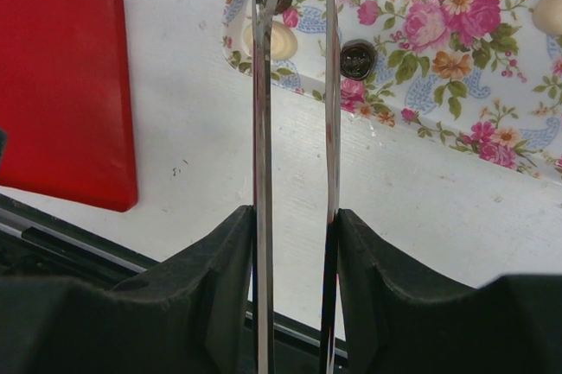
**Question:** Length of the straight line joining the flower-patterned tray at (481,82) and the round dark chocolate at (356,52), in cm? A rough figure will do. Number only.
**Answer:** 9

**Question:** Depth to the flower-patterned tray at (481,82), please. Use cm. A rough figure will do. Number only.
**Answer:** 25

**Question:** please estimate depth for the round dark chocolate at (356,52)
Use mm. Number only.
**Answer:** 249

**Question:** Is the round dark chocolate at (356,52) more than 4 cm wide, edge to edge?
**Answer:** no

